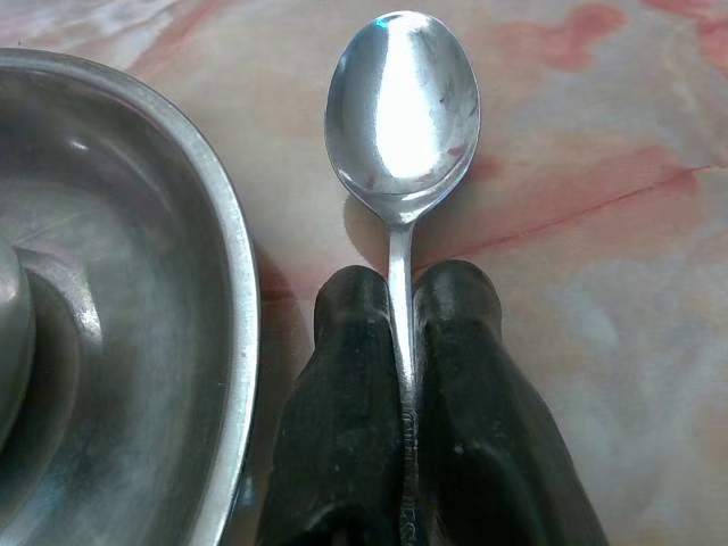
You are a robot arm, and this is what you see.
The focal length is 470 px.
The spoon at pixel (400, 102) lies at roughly 0.113 m from the camera.
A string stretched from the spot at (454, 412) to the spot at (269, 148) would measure 0.111 m.
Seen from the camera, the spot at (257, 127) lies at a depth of 0.151 m.
